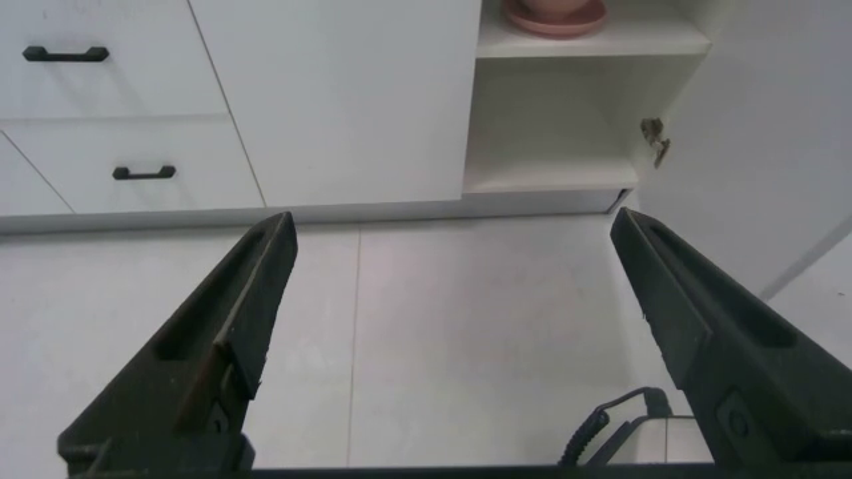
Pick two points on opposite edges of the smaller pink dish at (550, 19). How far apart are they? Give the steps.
True span: about 15.3 cm
Edge pixels: (509, 19), (605, 19)
Span in the image = 605 - 509 = 96 px
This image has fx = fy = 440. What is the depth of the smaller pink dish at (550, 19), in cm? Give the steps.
Depth = focal length * true span / span in the image = 440 * 15.3 / 96 = 70.1 cm
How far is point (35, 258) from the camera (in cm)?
91.3
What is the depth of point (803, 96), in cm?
55.6
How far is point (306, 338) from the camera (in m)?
0.81
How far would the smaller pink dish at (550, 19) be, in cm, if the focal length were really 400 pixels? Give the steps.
Depth = focal length * true span / span in the image = 400 * 15.3 / 96 = 63.8 cm
